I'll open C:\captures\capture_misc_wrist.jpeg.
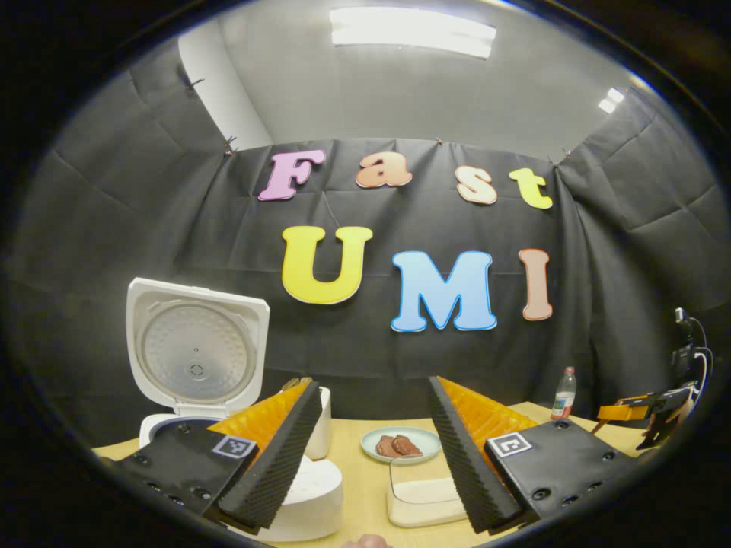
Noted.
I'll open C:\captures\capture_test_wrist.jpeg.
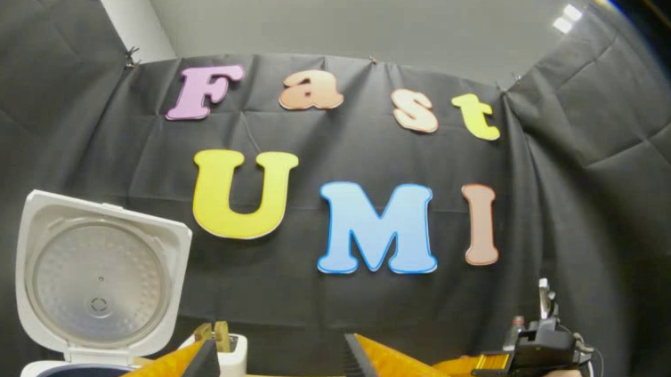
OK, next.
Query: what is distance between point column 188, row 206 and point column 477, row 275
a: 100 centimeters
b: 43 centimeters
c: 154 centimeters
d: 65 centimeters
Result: a
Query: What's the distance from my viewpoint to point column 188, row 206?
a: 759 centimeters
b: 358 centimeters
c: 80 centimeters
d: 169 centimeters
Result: c
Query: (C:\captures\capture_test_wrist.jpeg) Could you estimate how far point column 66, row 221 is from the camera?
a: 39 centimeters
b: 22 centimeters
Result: b
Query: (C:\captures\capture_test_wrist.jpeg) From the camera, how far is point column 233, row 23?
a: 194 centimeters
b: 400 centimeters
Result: a
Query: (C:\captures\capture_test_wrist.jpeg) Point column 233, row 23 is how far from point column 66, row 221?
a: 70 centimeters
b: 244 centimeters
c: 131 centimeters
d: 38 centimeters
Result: b
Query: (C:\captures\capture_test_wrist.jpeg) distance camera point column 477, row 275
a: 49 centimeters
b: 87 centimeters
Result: b
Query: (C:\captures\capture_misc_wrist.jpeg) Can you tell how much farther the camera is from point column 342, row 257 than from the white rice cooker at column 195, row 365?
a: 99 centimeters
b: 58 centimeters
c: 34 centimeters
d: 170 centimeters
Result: b
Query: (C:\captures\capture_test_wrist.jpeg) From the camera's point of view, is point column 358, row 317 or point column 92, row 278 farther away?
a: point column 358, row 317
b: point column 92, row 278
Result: a
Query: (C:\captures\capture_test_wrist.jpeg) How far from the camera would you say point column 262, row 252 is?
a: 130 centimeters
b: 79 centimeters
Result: b
